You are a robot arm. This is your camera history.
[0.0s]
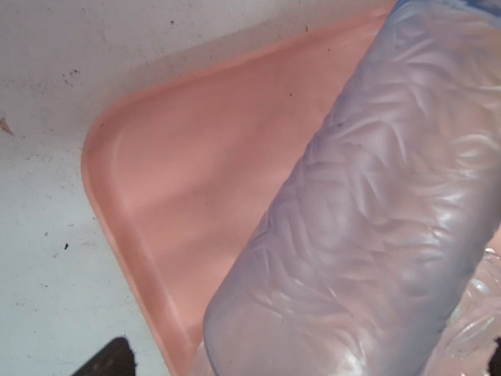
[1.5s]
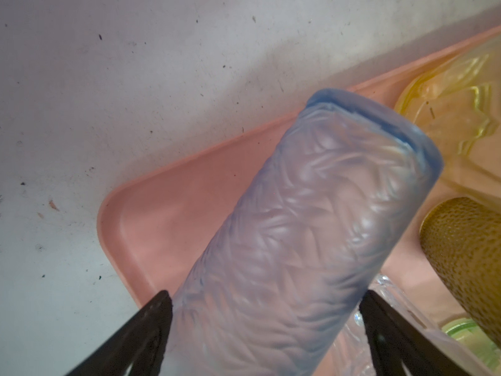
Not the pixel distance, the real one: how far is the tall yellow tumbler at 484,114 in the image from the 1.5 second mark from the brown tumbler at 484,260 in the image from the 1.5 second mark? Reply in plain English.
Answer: Estimated: 8.7 cm.
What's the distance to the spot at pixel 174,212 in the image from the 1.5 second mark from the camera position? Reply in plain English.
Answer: Its depth is about 14.9 cm.
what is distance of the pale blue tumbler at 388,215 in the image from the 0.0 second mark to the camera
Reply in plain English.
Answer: 10.4 cm.
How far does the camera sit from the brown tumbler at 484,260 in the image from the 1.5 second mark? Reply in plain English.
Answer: Maybe 9.1 cm.
